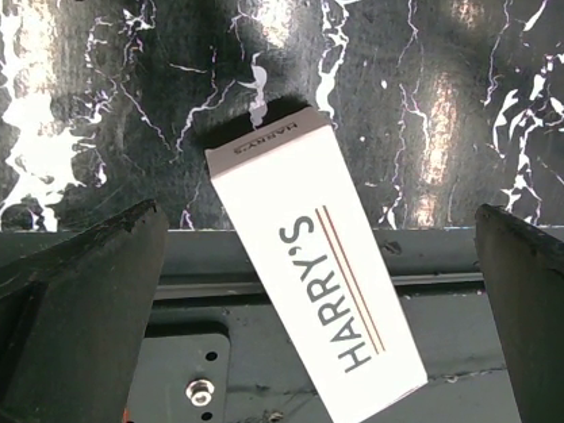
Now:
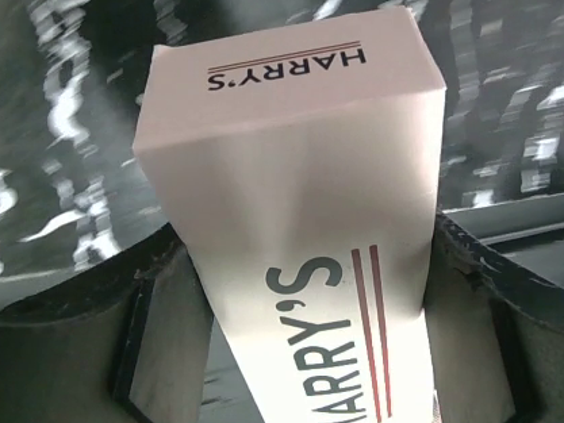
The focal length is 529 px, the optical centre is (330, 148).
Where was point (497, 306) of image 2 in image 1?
on the gripper
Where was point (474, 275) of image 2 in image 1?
on the gripper
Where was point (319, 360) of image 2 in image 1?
moved
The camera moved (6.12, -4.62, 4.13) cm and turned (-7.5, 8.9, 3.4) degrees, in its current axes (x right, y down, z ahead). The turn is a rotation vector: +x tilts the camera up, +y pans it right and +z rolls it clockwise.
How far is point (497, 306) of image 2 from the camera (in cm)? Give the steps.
In image 1: it moves with the camera, so can't triangulate
Depth ≈ 8.2 cm
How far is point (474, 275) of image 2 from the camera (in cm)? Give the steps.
In image 1: it moves with the camera, so can't triangulate
Depth ≈ 9.5 cm
